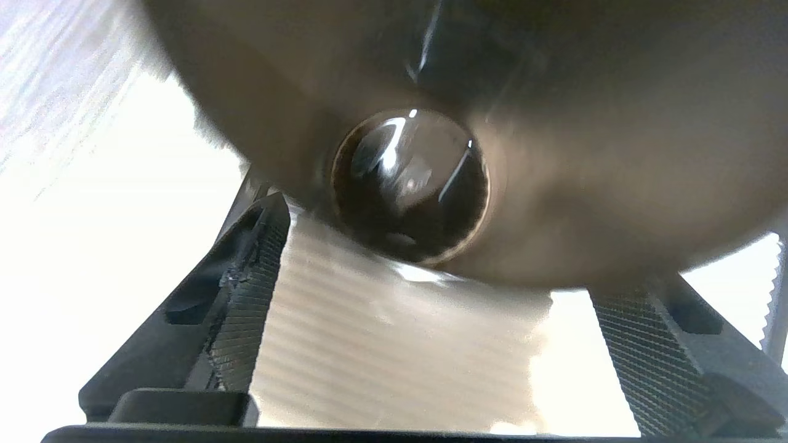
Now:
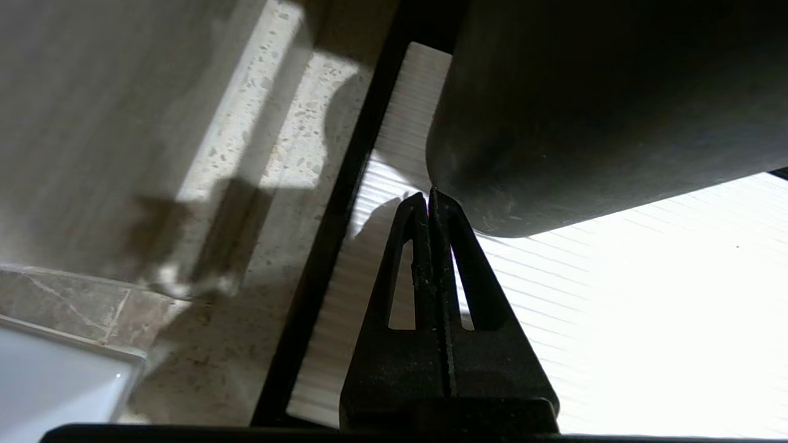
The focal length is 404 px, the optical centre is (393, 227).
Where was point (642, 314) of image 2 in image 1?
[553, 345]
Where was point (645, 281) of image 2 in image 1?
[563, 312]
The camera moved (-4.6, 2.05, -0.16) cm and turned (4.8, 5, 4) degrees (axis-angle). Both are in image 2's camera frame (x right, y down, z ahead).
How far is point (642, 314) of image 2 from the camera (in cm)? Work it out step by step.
Same point in image 1: (553, 345)
Lens distortion: small
With the camera's turn undone = (553, 345) rotated by (-4.8, -5, -4) degrees = (526, 368)
Disparity in x = 526 − 642 = -116 px
Pixels from centre = 526 − 393 = 133 px
Depth = (focal length × move right − pixels from centre × move ahead) ÷ disparity = (404 × (-4.6) − 133 × (-0.16)) ÷ (-116) = (-1858.4 − (-21.28)) ÷ (-116) = -1837.12 ÷ (-116) = 15.8 cm
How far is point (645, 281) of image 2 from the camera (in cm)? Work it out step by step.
Same point in image 1: (563, 312)
Lens distortion: small
With the camera's turn undone = (563, 312) rotated by (-4.8, -5, -4) degrees = (532, 334)
Disparity in x = 532 − 645 = -113 px
Pixels from centre = 532 − 393 = 139 px
Depth = (focal length × move right − pixels from centre × move ahead) ÷ disparity = (404 × (-4.6) − 139 × (-0.16)) ÷ (-113) = (-1858.4 − (-22.24)) ÷ (-113) = -1836.16 ÷ (-113) = 16.2 cm
